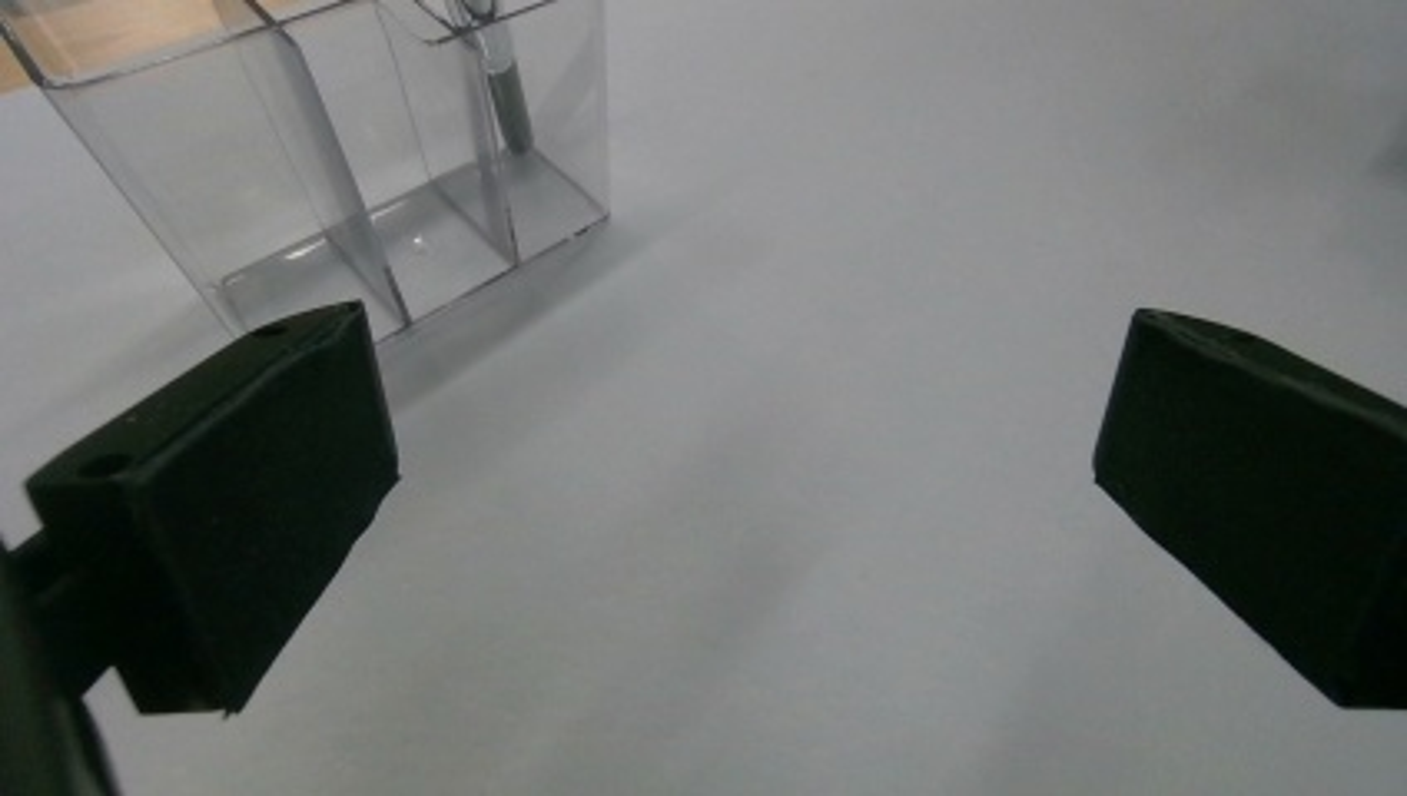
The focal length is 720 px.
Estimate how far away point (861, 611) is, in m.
0.189
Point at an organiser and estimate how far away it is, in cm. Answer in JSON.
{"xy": [343, 144], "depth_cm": 17.5}
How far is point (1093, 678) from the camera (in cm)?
18.3
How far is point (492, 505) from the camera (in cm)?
19.9
